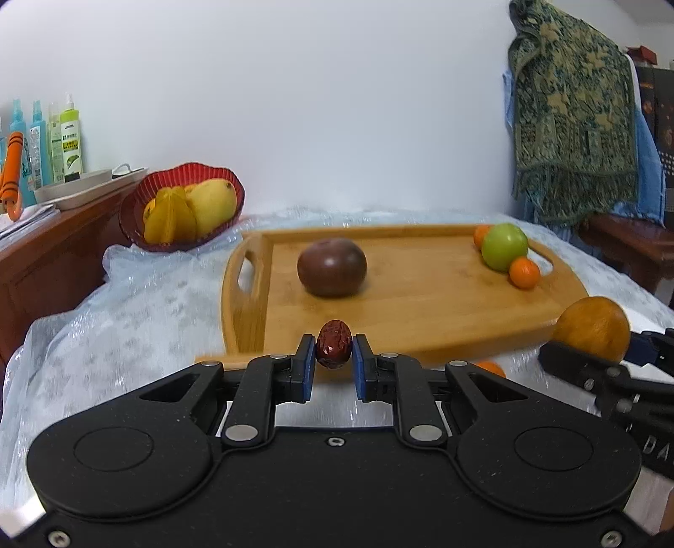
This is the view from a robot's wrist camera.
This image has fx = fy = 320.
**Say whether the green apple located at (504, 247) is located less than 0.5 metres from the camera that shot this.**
Yes

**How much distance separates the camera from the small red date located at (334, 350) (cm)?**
I'd estimate 14.4 centimetres.

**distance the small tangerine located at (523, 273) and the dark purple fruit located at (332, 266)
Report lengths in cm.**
They're about 20.6 centimetres apart.

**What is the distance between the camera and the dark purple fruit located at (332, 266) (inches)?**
About 11.0 inches.

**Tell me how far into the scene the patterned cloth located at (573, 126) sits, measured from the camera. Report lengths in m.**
Maybe 0.606 metres.

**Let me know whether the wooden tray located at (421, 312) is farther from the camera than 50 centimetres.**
No

